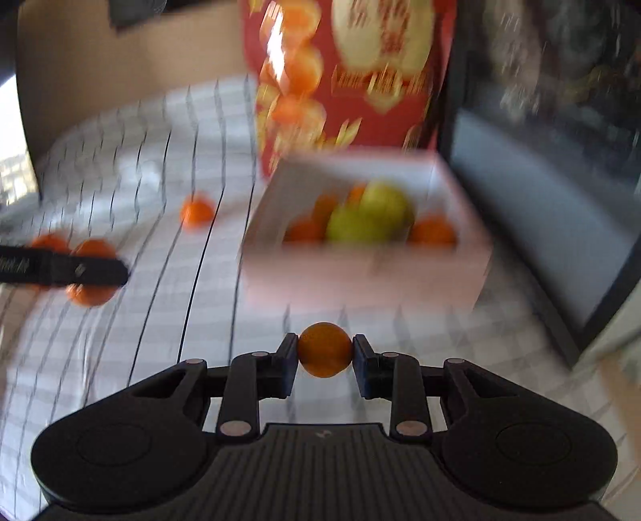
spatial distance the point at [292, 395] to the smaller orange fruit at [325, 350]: 10.0 centimetres
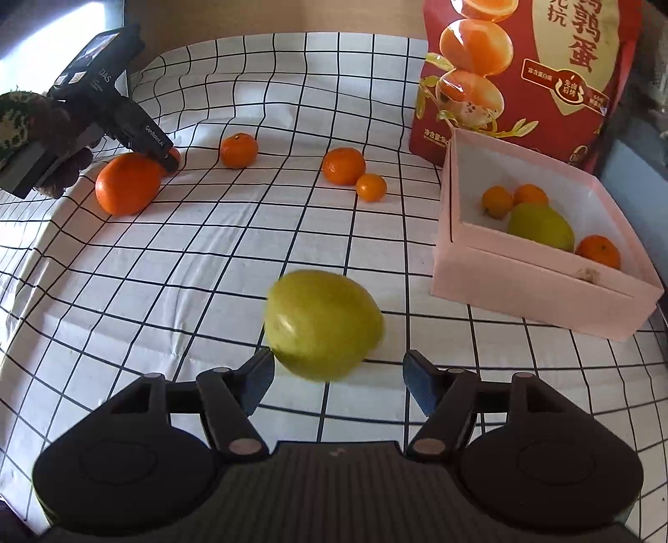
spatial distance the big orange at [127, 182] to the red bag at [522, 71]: 43.8 centimetres
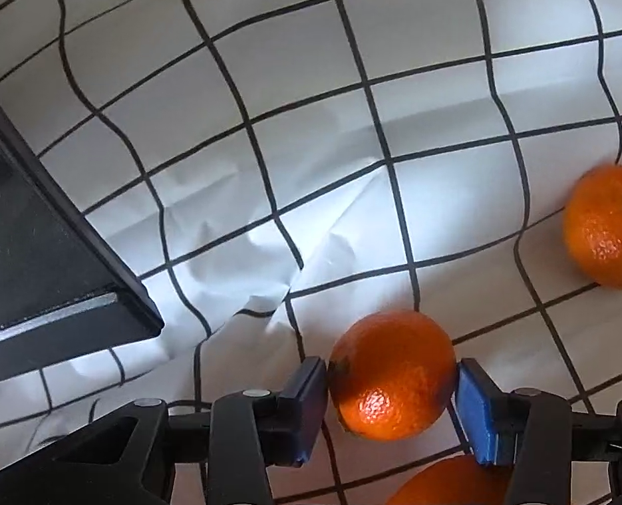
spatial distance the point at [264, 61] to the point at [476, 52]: 7.8 centimetres
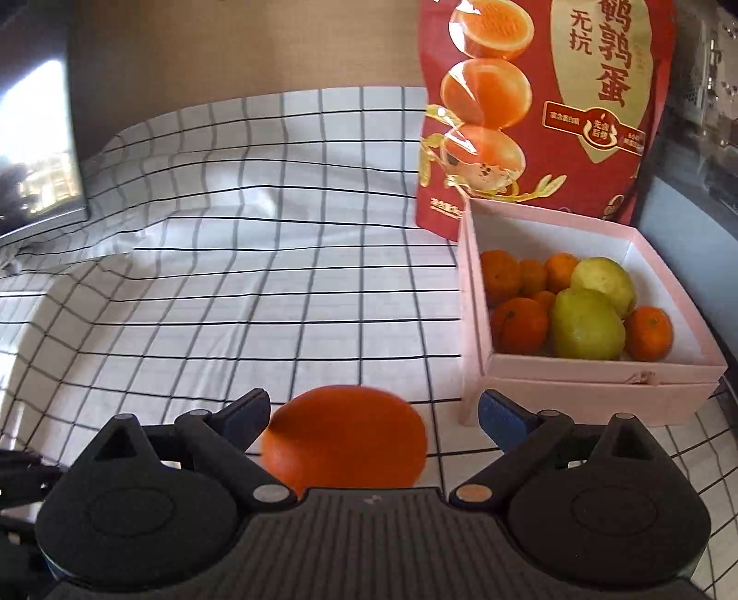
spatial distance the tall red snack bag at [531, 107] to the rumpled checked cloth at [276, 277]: 29.5 centimetres
